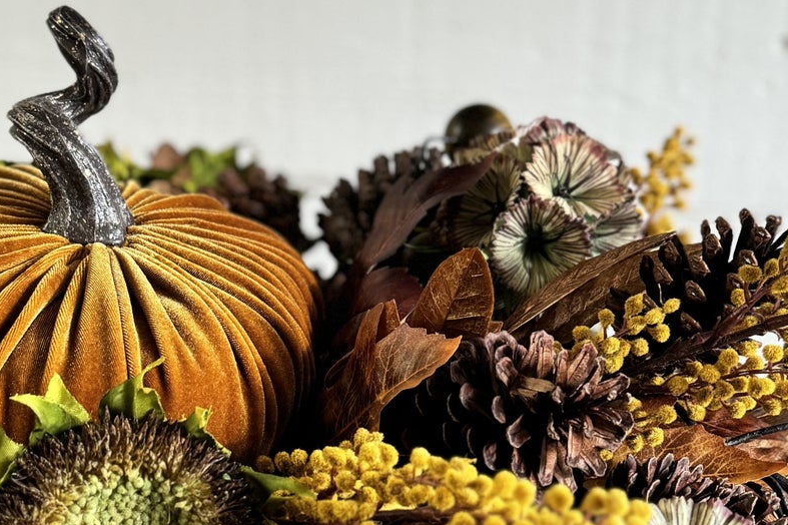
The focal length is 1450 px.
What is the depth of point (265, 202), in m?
0.64
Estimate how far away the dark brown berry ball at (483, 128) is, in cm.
61.6
